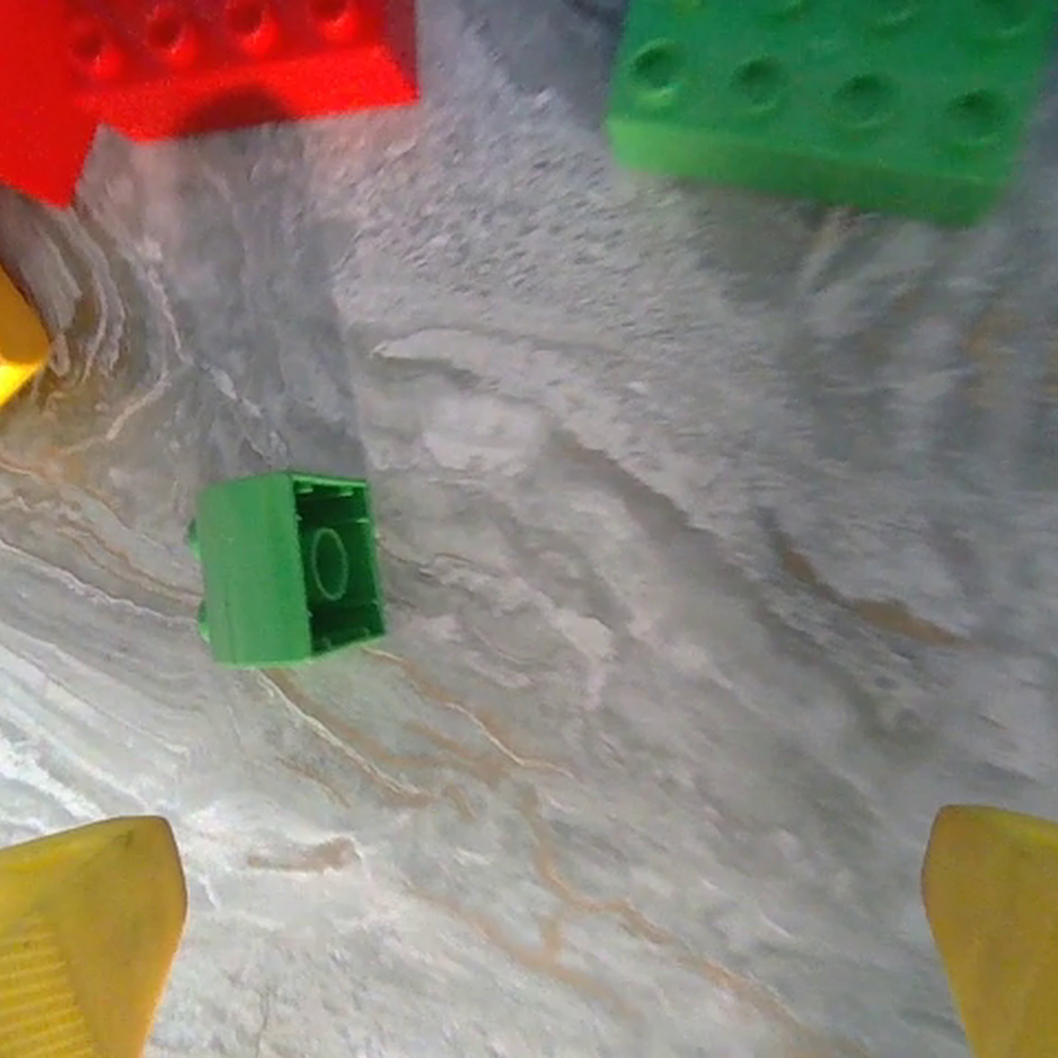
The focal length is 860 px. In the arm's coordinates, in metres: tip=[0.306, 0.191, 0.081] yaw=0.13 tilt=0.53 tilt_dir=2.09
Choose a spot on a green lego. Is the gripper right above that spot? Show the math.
Green lego: pixel (873, 104)
Going straight down, the gripper lands at: (632, 736)
Error right in the picture ≈ 0.042 m
Error up in the picture ≈ 0.101 m
Picture right, in the arm's axes = (cos(yaw), sin(yaw)) = (cos(0.13), sin(0.13)) = (0.992, 0.130)
Picture up, in the arm's axes = (-sin(yaw), cos(yaw)) = (-0.130, 0.992)
Move = error right × picture right + error up × picture up = 0.042 × (0.992, 0.130) + 0.101 × (-0.130, 0.992) = (0.029, 0.106) m
Target = tip + move = (0.306, 0.191) + (0.029, 0.106) = (0.335, 0.297) m
Distance to move = √(0.029² + 0.106²) = 0.110 m
Lined up (within 0.02 m)? 0.110 ≥ 0.02, so no
